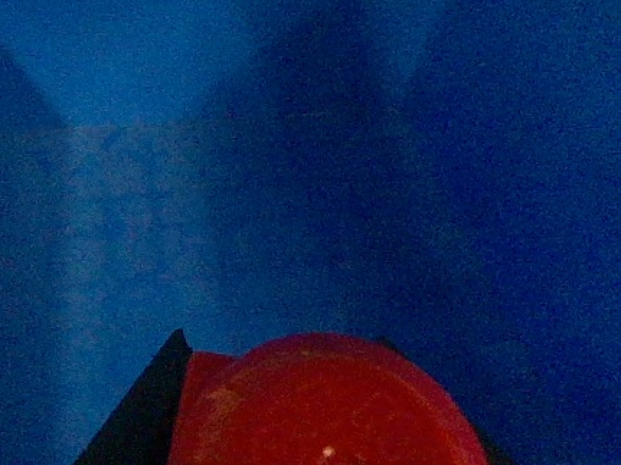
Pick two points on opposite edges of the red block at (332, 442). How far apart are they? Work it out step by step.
True size: about 3.5 cm
Edges: (173, 442), (480, 442)
Apparent size = 480 - 173 = 307 px
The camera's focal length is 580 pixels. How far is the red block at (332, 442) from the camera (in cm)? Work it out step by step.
Depth = focal length * true size / apparent size = 580 * 3.5 / 307 = 6.6 cm
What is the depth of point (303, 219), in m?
0.367
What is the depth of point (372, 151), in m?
0.403
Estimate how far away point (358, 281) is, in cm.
34.3
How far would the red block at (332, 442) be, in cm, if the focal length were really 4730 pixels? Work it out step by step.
Depth = focal length * true size / apparent size = 4730 * 3.5 / 307 = 53.9 cm
